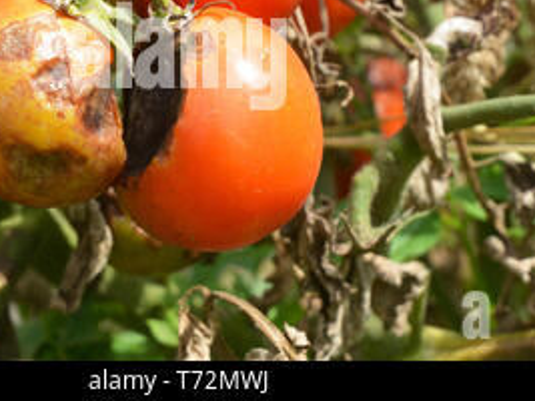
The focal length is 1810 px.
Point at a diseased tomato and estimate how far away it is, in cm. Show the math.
Pixel: (223, 137)
Edges: (185, 247), (263, 25)
Apparent size = sqrt((263 - 185)^2 + (247 - 25)^2) = 235 px
Actual size: about 6.8 cm
Distance = focal length * actual size / apparent size = 1810 * 6.8 / 235 = 52.4 cm
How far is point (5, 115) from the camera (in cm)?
50.7
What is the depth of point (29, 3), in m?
0.52
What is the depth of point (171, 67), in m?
0.53
